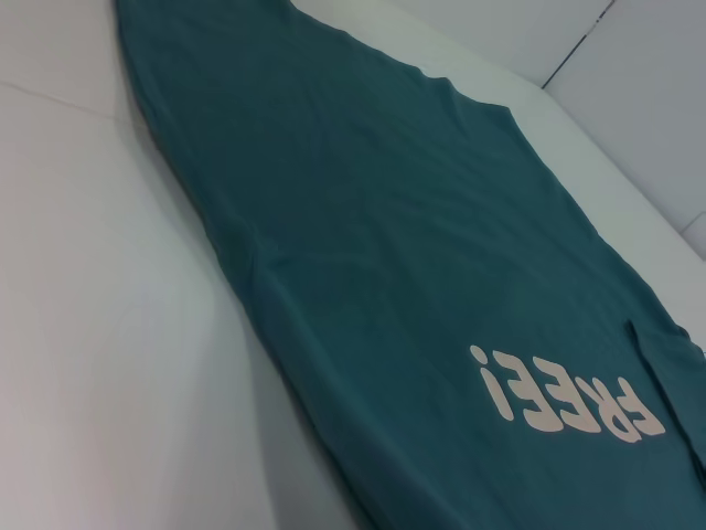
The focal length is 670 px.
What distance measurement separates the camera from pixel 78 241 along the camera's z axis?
0.284 m

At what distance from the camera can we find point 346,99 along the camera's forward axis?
58.8 centimetres

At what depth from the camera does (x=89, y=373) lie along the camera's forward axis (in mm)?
239

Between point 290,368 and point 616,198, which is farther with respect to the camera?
point 616,198

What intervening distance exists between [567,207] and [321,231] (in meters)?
0.425

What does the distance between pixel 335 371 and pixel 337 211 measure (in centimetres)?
14.7

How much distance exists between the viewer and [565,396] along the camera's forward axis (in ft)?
1.371

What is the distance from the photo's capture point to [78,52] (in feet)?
1.307

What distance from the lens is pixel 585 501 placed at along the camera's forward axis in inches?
13.66

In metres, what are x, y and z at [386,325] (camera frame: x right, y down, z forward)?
(0.022, 0.030, 0.362)

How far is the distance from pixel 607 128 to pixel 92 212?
3.338 feet

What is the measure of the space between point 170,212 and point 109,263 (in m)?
0.057

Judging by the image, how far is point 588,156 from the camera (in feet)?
3.397

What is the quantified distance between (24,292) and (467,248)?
32.9 centimetres

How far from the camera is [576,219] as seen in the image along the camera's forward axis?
2.367ft

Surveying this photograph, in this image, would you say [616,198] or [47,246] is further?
[616,198]

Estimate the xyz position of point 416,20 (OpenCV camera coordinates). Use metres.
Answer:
(0.108, -0.384, 1.041)

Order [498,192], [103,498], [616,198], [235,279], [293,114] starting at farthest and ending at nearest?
[616,198]
[498,192]
[293,114]
[235,279]
[103,498]

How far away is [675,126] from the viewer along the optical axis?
104.0 centimetres

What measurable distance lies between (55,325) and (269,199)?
0.558 ft

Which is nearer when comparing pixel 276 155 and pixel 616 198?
pixel 276 155

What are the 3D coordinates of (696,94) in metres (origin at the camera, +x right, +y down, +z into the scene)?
(0.528, -0.264, 1.023)

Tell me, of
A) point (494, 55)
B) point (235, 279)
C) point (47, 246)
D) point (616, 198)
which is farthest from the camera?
point (494, 55)
